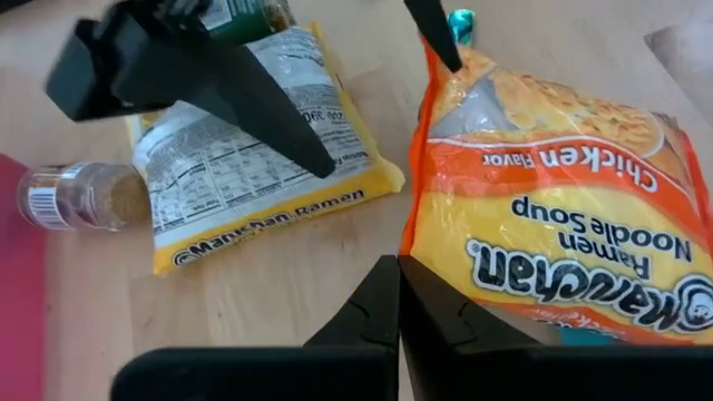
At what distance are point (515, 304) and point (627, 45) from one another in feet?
0.592

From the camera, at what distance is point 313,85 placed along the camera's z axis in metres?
0.190

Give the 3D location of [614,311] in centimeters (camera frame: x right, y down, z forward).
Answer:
(8.6, 3.6, 12.0)

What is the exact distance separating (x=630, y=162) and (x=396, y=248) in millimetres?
108

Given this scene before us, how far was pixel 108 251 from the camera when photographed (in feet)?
0.739

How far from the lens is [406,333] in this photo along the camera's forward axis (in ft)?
0.291

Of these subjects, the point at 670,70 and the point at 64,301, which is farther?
the point at 64,301

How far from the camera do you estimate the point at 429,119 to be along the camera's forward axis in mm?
135

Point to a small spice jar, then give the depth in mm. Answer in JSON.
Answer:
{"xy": [81, 195], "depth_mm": 196}

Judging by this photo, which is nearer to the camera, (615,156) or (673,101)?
(615,156)

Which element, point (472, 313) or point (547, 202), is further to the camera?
point (547, 202)

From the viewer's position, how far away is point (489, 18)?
225mm

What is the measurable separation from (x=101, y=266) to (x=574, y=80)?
0.993 ft

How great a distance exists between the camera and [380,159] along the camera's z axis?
18.8cm

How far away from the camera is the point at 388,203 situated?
20.0 cm

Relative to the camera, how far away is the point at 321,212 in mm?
195

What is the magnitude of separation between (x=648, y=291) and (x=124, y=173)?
0.251 m

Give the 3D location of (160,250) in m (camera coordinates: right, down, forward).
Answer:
(-0.102, 0.024, 0.185)
